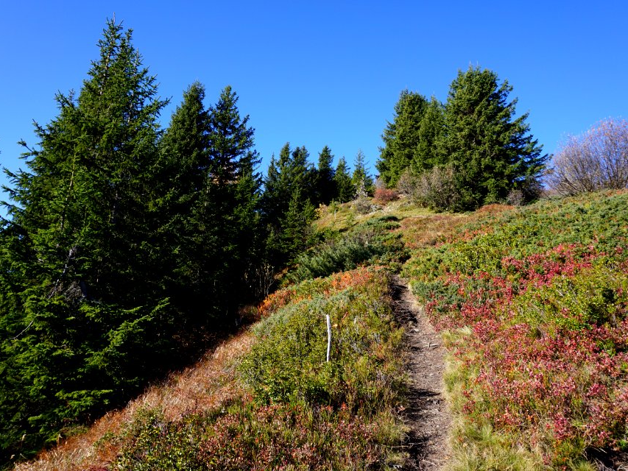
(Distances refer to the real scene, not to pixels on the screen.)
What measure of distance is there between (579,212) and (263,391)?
1561 centimetres

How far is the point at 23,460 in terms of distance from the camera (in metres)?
7.54

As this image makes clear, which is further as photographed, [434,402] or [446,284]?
[446,284]

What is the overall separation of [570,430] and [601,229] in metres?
9.74

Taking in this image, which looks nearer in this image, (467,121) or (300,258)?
(300,258)

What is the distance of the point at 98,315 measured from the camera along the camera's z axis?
9060mm

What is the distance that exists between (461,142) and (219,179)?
21940 mm

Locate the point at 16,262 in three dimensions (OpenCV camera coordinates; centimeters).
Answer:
(-796, 72, 801)

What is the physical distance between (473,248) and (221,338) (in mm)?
12037

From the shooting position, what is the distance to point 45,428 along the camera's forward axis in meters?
7.85

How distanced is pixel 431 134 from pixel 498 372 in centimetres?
3430

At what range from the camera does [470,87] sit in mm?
28358

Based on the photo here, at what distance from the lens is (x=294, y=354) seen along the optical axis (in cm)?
855

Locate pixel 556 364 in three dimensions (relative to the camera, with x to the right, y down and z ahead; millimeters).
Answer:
(4632, 2467, 5820)

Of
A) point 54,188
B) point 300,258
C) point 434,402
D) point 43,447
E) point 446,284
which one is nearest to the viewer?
point 434,402

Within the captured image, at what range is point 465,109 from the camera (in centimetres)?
2860

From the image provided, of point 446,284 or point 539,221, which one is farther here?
point 539,221

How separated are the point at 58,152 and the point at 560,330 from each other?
15108 millimetres

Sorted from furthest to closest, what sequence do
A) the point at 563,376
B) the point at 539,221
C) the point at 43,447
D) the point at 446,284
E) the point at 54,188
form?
the point at 539,221 → the point at 446,284 → the point at 54,188 → the point at 43,447 → the point at 563,376

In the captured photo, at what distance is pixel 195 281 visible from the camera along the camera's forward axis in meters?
14.6

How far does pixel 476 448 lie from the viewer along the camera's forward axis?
4.86 metres

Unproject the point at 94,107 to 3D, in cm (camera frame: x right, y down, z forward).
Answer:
(-822, -478, 1125)

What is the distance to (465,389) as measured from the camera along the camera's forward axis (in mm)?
6253
